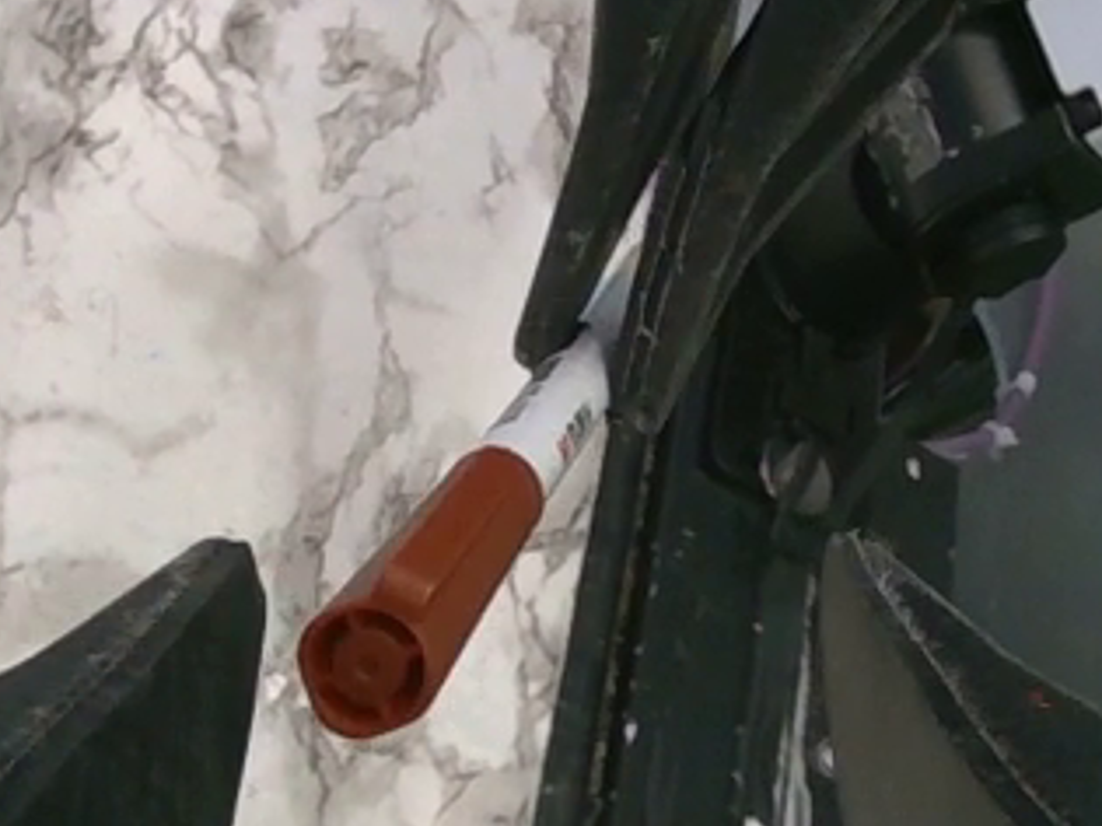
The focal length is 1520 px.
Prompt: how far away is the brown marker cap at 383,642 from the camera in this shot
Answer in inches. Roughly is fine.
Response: 5 inches

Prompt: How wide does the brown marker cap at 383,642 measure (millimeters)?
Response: 11 millimeters

